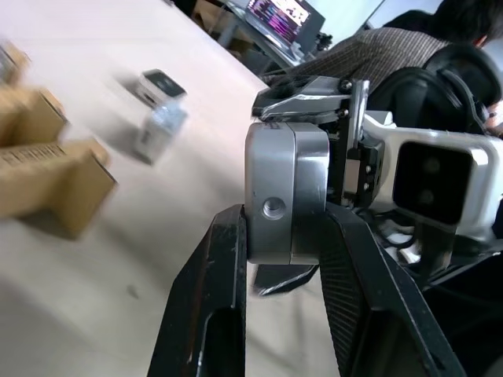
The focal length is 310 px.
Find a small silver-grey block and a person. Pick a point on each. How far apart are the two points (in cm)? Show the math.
Small silver-grey block: at (286, 195), depth: about 9.1 cm
Person: at (408, 47), depth: about 85.2 cm
Gap in the image plane: about 58.4 cm
Depth gap = 85.2 - 9.1 = 76.1 cm
Distance = sqrt(gap in the image plane^2 + depth gap^2) = sqrt(58.4^2 + 76.1^2) = 95.9 cm
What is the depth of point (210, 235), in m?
0.078
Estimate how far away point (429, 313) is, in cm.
5.8
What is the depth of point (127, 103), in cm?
29.6
